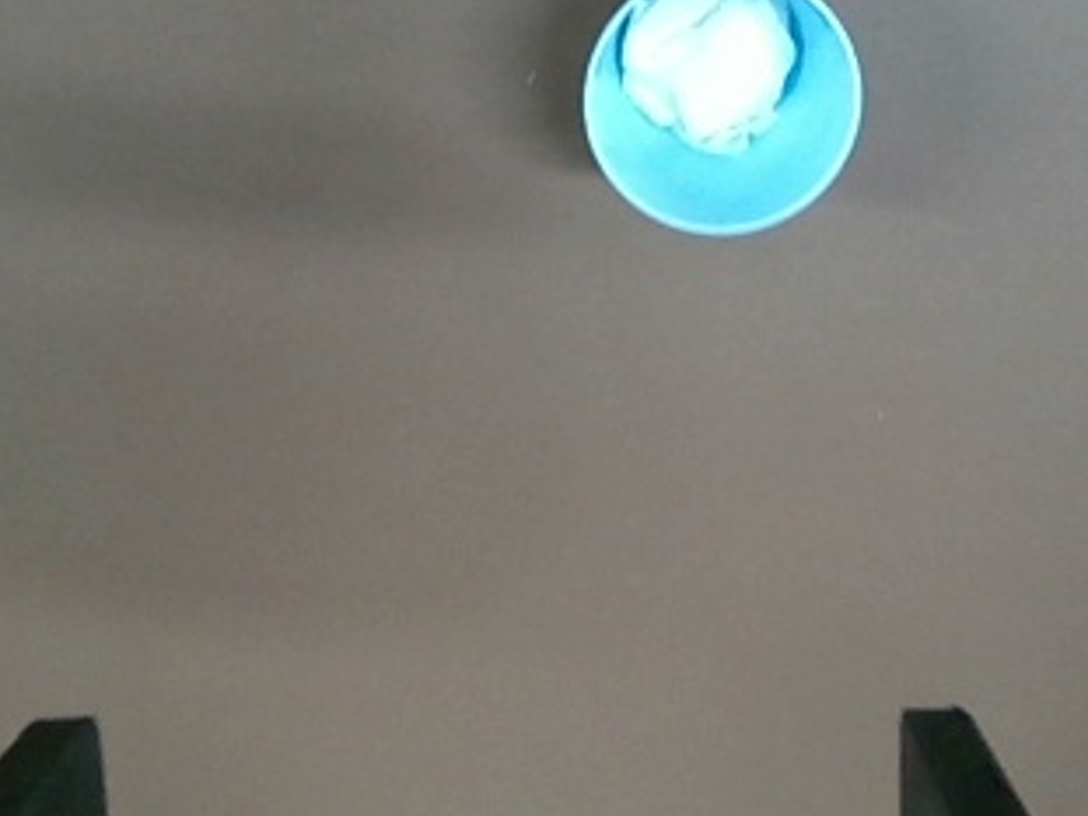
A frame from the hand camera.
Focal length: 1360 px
Wider than 1.4 inches? I mean the blue cup seen at <701, 194>.
[A] Yes
[B] No

[A] Yes

Could you estimate how far the blue cup seen at <701, 194> is from the camera?
[A] 16.6 inches
[B] 51.9 inches
[C] 24.3 inches
[D] 35.5 inches

[A] 16.6 inches

